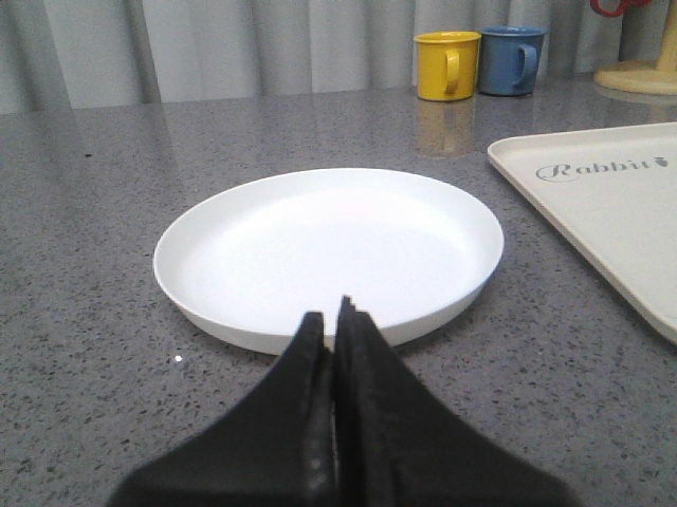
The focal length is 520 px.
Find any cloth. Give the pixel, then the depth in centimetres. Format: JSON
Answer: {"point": null, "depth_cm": null}
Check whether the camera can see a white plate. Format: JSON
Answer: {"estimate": true}
